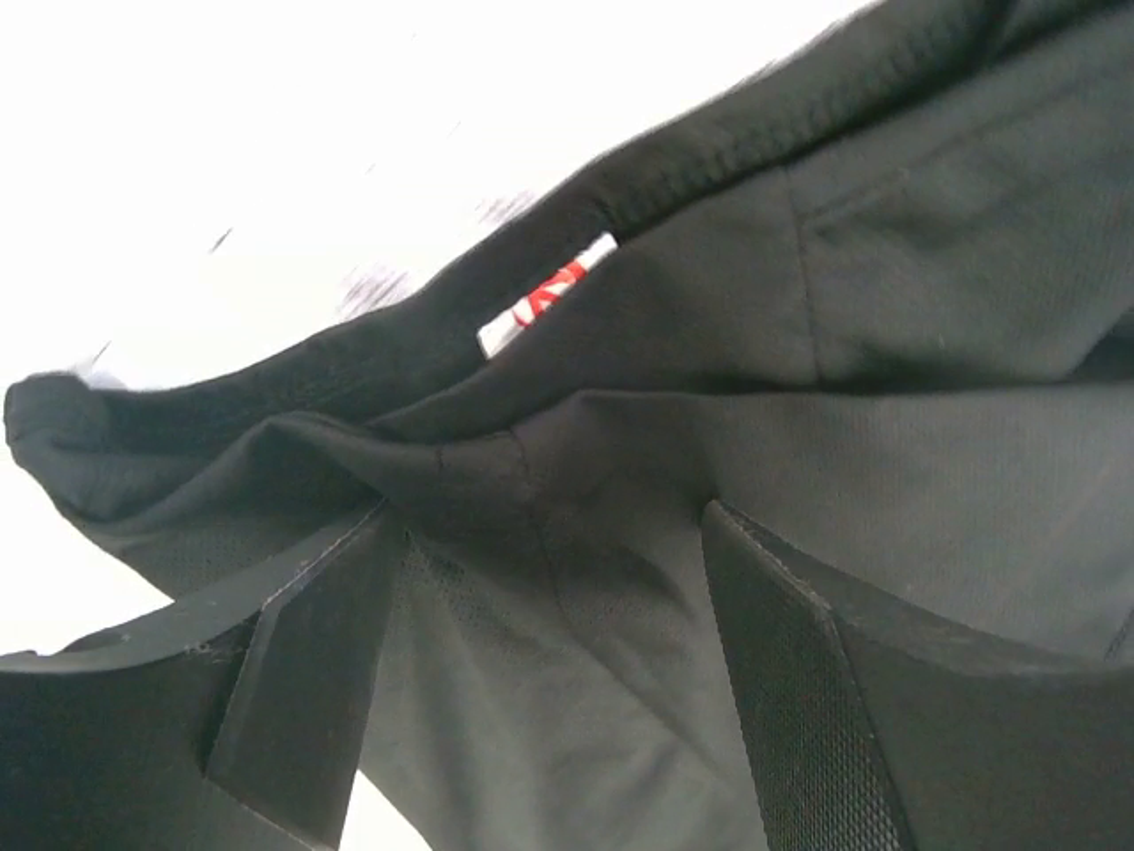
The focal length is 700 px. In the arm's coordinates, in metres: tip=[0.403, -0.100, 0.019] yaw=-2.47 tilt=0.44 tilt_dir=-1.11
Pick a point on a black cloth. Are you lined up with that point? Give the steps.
Black cloth: pixel (853, 332)
Where the gripper would land: (546, 516)
Error right in the image ≈ 0.055 m
Error up in the image ≈ 0.043 m
Image right, in the arm's axes = (cos(yaw), sin(yaw)) = (cos(-2.47), sin(-2.47)) = (-0.783, -0.622)
Image up, in the arm's axes = (-sin(yaw), cos(yaw)) = (0.622, -0.783)
Move = error right × image right + error up × image up = 0.055 × (-0.783, -0.622) + 0.043 × (0.622, -0.783) = (-0.016, -0.068) m
Target = tip + move = (0.403, -0.100) + (-0.016, -0.068) = (0.387, -0.168) m
Distance to move = √((-0.016)² + (-0.068)²) = 0.070 m
Lined up (within 0.02 m)? 0.070 ≥ 0.02, so no
